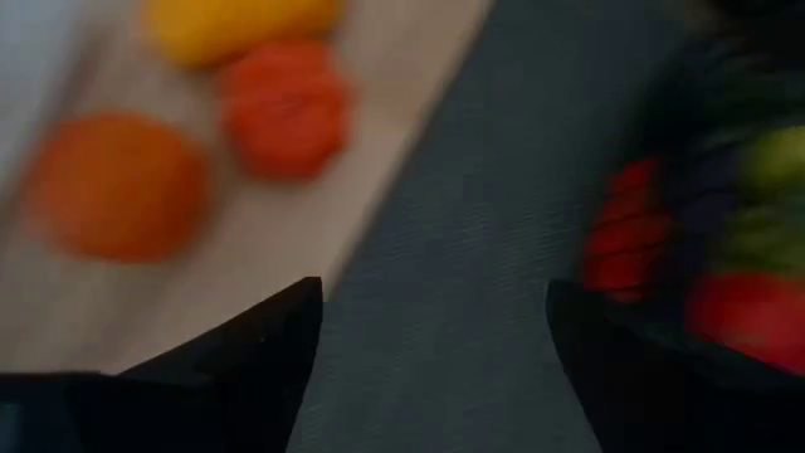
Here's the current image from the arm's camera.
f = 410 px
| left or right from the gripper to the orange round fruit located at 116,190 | Left |
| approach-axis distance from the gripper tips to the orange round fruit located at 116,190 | 71mm |
